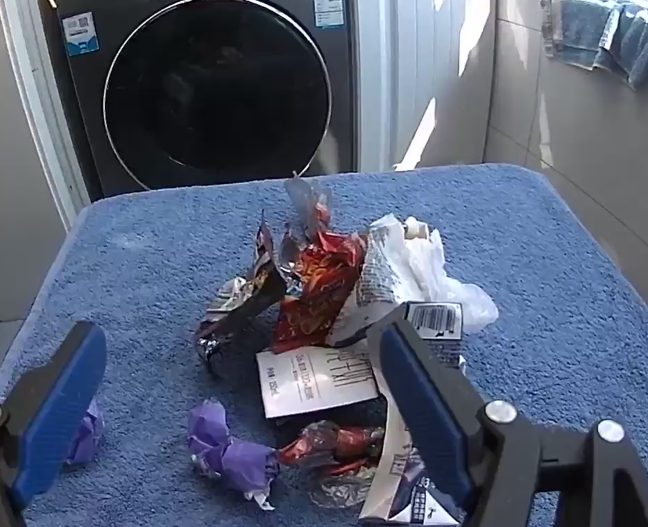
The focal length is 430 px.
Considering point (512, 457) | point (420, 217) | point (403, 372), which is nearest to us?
point (512, 457)

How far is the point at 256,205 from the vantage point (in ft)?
1.53

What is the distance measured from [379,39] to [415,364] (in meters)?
0.93

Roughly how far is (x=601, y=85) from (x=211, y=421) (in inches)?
35.23

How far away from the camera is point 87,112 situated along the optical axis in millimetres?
737

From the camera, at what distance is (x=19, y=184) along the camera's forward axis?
71.2 centimetres

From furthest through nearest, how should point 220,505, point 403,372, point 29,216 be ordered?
1. point 29,216
2. point 220,505
3. point 403,372

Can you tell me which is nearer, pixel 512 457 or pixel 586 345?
pixel 512 457

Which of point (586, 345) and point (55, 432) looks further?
point (586, 345)

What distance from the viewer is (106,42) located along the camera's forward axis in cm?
66.1

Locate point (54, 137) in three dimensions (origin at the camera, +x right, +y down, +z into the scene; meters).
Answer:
(-0.573, -0.263, 0.750)

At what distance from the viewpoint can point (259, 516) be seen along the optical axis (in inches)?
8.56

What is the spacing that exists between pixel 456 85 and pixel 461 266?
0.79 metres

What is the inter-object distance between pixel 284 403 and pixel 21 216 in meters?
0.83

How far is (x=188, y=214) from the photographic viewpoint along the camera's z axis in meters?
0.46

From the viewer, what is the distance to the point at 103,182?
845 millimetres

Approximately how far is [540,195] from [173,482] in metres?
0.48

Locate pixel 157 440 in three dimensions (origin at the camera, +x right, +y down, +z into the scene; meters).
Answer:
(-0.106, 0.123, 0.254)

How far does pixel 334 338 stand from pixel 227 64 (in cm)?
67.2

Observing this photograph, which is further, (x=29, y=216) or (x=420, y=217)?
(x=29, y=216)

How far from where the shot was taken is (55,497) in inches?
8.05

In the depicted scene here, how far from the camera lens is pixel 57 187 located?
0.77 m

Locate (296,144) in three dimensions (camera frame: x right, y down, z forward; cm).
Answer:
(-5.7, -26.0, 90.6)
